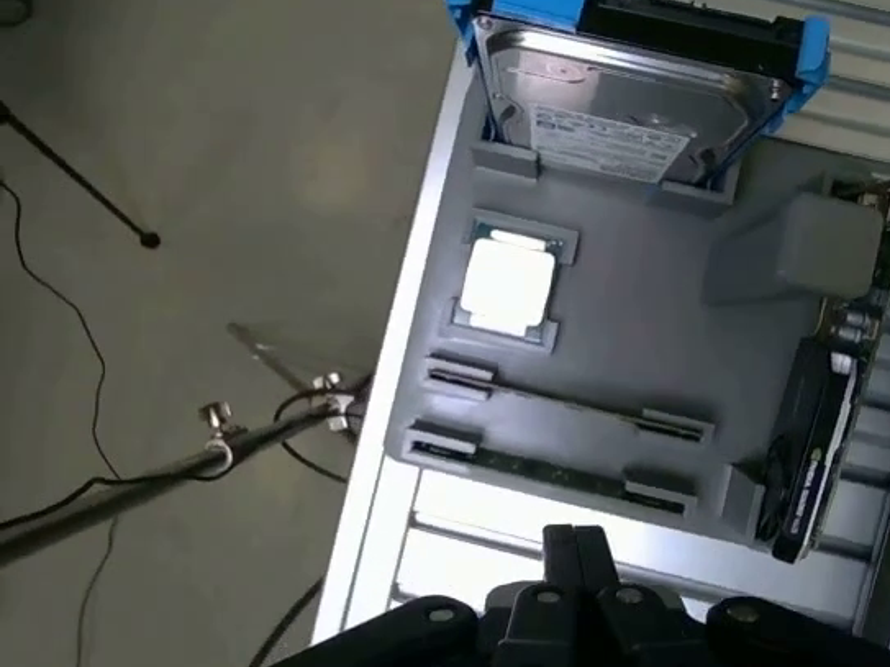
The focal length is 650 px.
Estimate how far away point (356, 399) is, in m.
0.828
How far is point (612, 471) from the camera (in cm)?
33.3
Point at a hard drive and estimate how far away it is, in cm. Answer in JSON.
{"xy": [620, 82], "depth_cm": 20.7}
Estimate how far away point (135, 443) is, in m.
1.218
